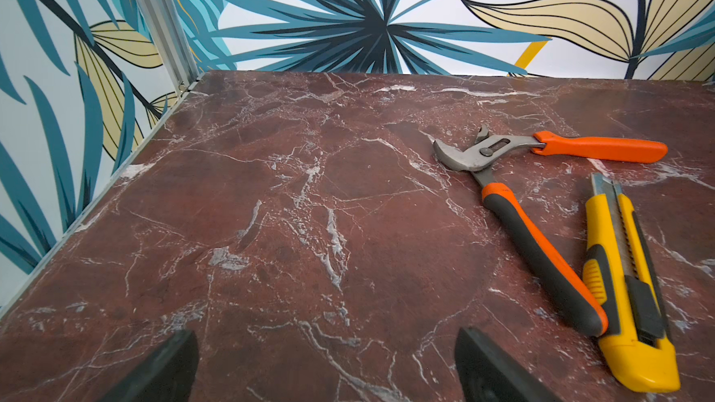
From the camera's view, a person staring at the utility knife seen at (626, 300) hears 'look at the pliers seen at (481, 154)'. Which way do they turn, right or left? left
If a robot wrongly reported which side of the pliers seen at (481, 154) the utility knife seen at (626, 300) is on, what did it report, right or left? left
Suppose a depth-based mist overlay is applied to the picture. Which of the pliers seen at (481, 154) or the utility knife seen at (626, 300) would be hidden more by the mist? the pliers
